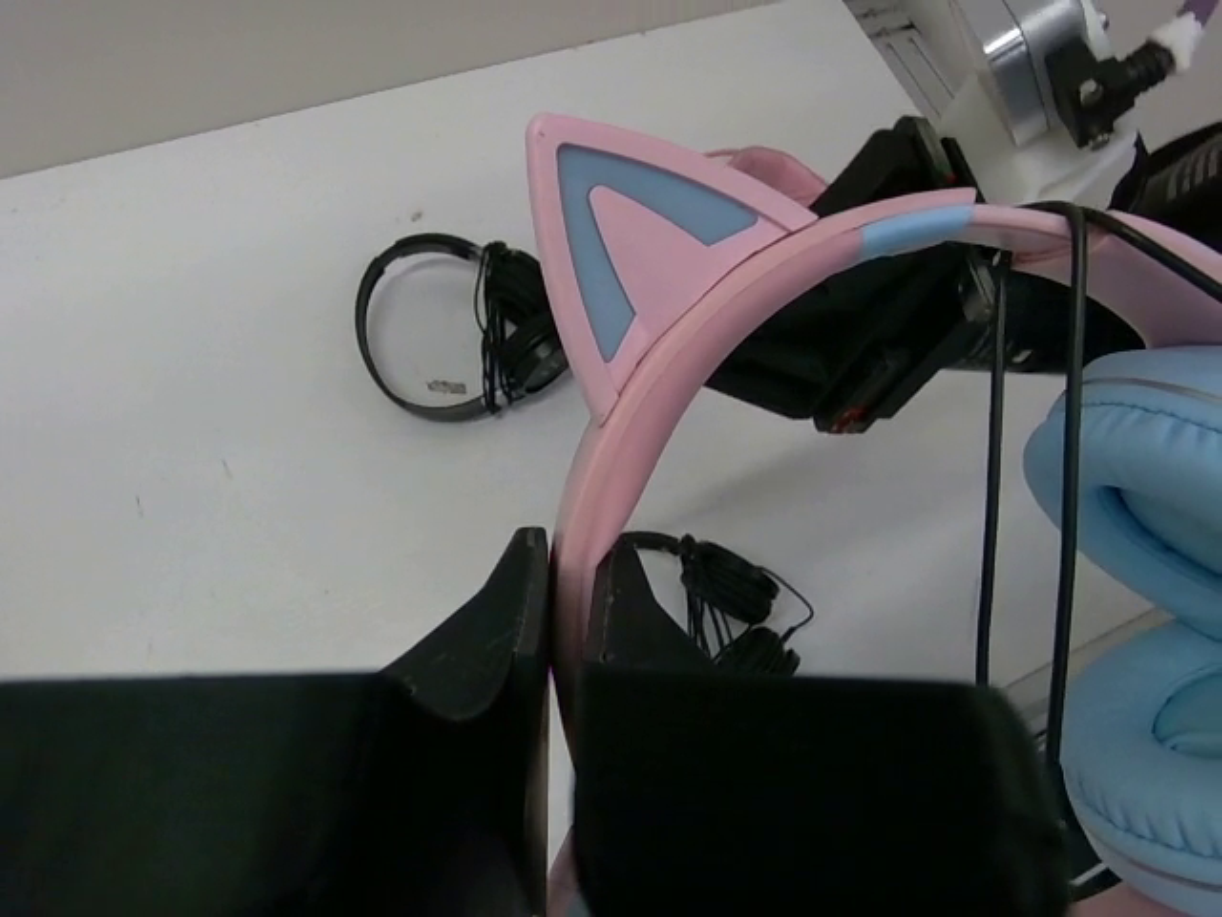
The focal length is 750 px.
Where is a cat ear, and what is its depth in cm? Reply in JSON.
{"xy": [642, 220], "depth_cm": 12.4}
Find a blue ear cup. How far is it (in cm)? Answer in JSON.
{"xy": [1142, 711], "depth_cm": 16.5}
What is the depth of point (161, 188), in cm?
62.9
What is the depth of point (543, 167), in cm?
12.3
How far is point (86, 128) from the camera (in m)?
0.60
